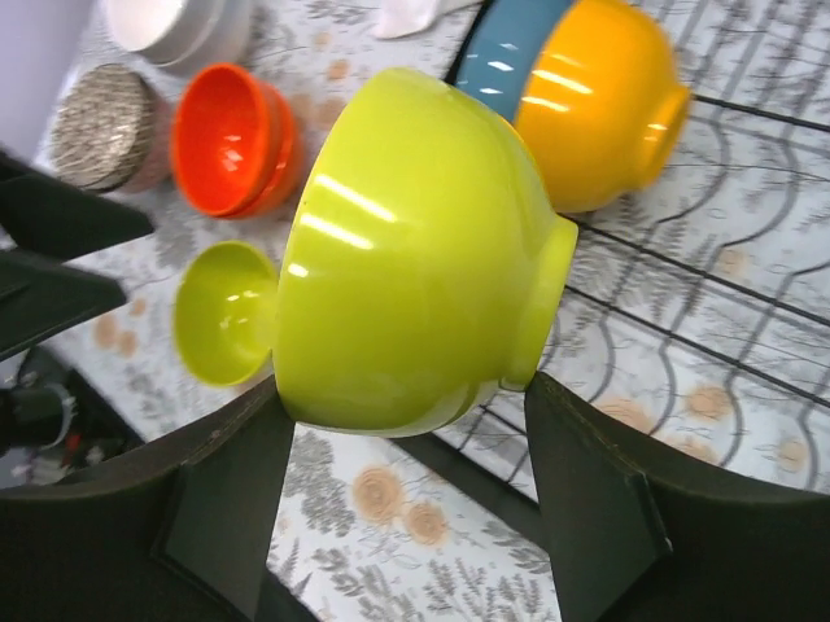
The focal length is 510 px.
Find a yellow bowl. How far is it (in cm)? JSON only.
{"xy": [413, 303], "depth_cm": 10.8}
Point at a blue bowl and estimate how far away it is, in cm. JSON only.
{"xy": [509, 39], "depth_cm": 23.3}
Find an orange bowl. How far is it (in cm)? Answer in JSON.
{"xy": [228, 117], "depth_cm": 41.0}
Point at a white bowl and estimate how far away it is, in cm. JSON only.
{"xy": [223, 42], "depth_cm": 42.8}
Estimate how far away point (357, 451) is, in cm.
38.1
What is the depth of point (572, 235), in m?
0.131
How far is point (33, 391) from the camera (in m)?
0.508
